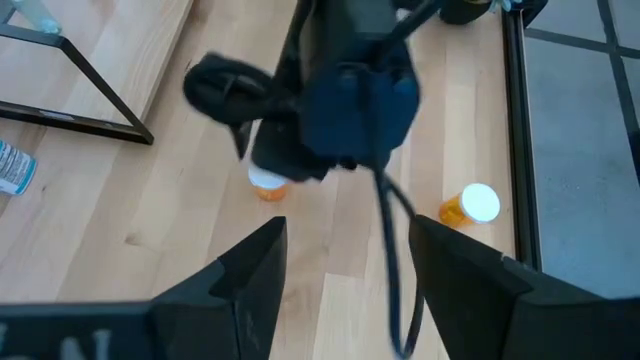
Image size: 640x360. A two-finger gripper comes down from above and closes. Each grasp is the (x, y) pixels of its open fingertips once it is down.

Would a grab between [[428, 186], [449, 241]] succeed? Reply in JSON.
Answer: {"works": false, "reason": "slips"}

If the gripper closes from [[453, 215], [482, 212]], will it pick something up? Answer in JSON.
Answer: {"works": false, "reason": "too_narrow"}

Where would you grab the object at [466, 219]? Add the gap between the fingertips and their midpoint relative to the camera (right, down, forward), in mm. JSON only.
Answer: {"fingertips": [[453, 184], [481, 233]], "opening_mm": 66, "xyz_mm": [179, 38, 390]}

